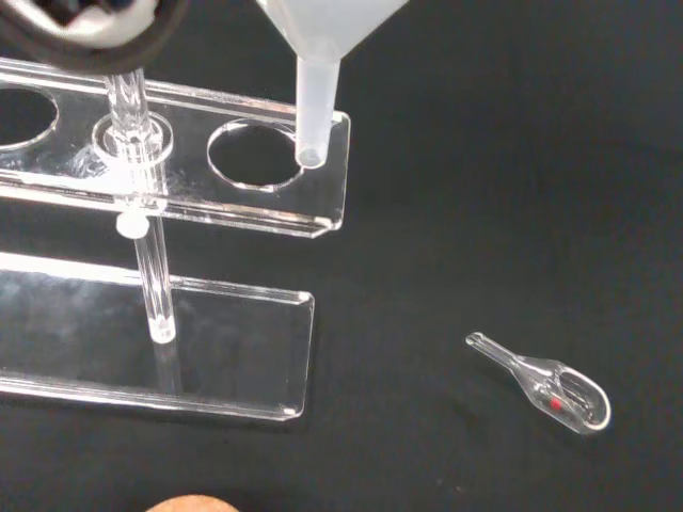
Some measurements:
1. Compute the depth difference, point (x=651, y=159) minus point (x=397, y=347).
a: 174.0 centimetres b: 80.3 centimetres c: 17.1 centimetres d: 37.0 centimetres
c
2. Compute the depth difference, the black cloth @ (x=512, y=160) minus point (x=333, y=310).
a: 20.5 centimetres b: 5.2 centimetres c: 8.2 centimetres d: 13.0 centimetres
d
3. Compute the depth difference, point (x=177, y=82) minus point (x=288, y=109).
a: 27.3 centimetres b: 129.3 centimetres c: 59.4 centimetres
a
4. Compute the depth of point (x=565, y=105) in camera coordinates.
a: 6.7 centimetres b: 14.5 centimetres c: 67.4 centimetres d: 31.3 centimetres
c
